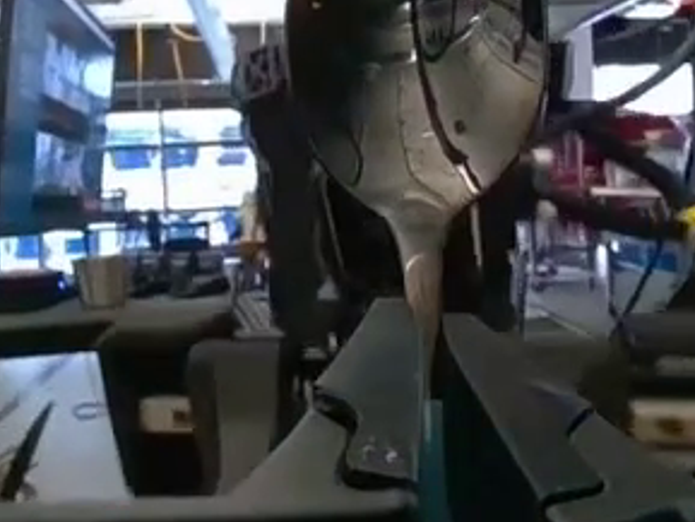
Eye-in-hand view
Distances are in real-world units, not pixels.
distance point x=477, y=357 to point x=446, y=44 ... 58 mm
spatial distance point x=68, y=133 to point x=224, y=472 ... 1283 mm
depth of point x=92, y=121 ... 1505 mm
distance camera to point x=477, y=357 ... 90 mm
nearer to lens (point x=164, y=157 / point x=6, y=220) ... Point x=6, y=220
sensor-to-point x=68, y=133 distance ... 1375 mm
